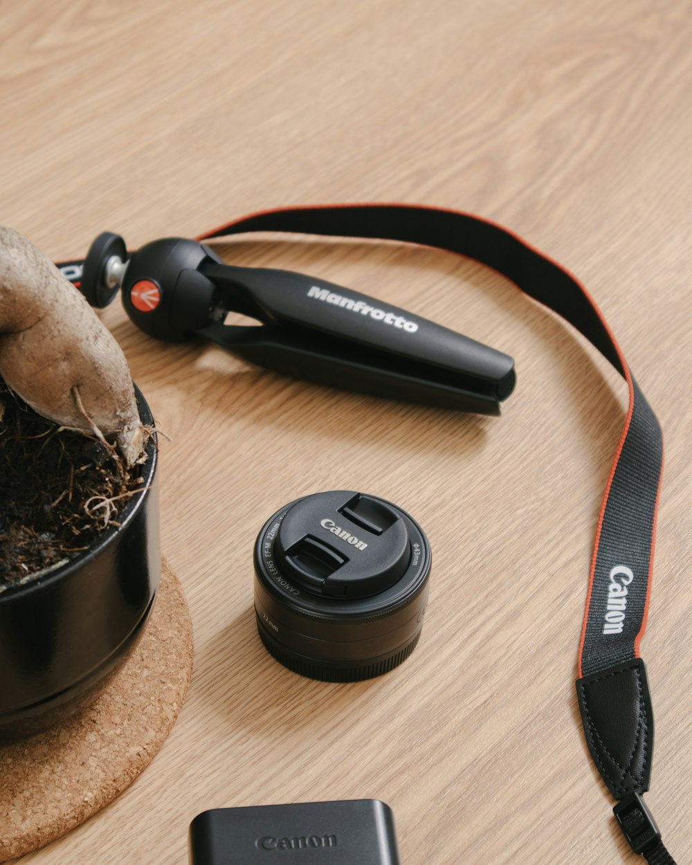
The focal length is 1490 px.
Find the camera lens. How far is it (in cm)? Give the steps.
Pixel: (341, 585)
Edge pixels: (334, 681), (348, 490)
Size in the image = √((348 - 334)² + (681 - 490)²) = 192 px
Physical size ≈ 6.7 cm
Distance = focal length × physical size / size in the image = 1490 × 6.7 / 192 = 52.0 cm
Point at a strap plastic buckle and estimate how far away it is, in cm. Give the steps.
Pixel: (636, 823)
Edge pixels: (625, 796), (650, 850)
Size in the image = √((650 - 625)² + (850 - 796)²) = 60 px
Physical size ≈ 2.0 cm
Distance = focal length × physical size / size in the image = 1490 × 2.0 / 60 = 49.7 cm
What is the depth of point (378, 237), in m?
0.732
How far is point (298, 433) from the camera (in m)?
0.628
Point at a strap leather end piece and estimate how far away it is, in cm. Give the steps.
Pixel: (619, 726)
Edge pixels: (612, 667), (628, 795)
Size in the image = √((628 - 612)² + (795 - 667)²) = 129 px
Physical size ≈ 4.6 cm
Distance = focal length × physical size / size in the image = 1490 × 4.6 / 129 = 53.1 cm
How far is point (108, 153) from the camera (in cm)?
76.0
